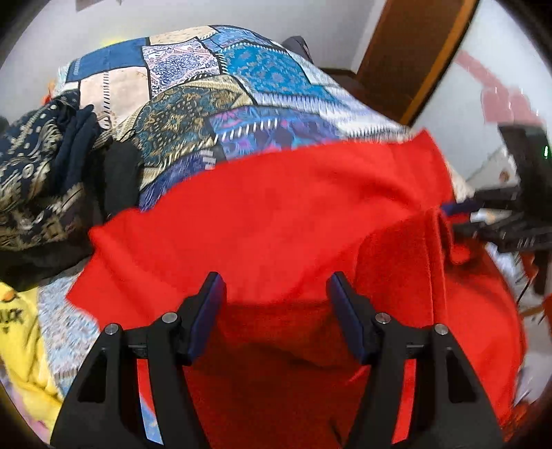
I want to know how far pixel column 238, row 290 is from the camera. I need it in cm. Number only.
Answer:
13.6
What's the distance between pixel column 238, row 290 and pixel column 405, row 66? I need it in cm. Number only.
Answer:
208.4
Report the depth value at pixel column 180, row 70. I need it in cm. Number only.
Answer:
36.5
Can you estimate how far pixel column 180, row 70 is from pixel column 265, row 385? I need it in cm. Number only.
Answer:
56.9
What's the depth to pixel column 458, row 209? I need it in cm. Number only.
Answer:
17.6
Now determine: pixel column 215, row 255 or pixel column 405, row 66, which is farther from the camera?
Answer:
pixel column 405, row 66
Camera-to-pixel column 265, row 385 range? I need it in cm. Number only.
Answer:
10.1
